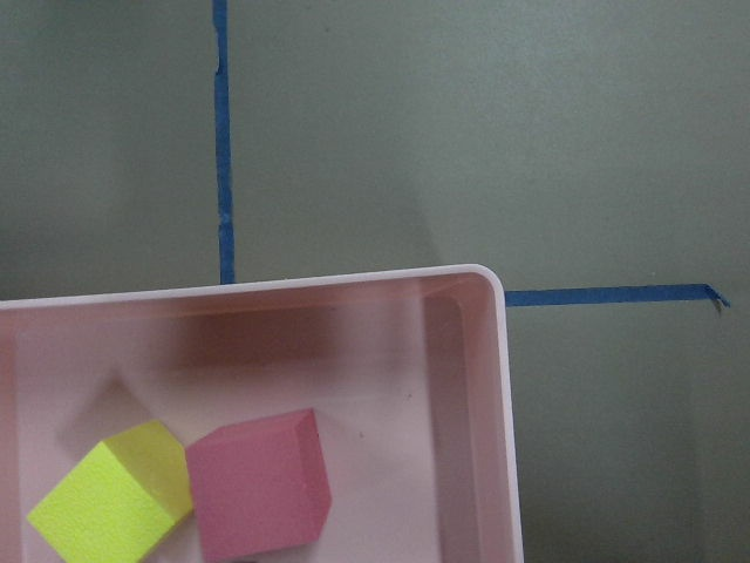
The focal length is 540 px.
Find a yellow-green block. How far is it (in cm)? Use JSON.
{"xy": [123, 497], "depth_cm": 29.4}
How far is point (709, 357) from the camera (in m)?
0.337
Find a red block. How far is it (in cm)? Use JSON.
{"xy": [259, 481], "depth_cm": 29.2}
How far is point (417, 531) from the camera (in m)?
0.342
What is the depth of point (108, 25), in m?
0.380
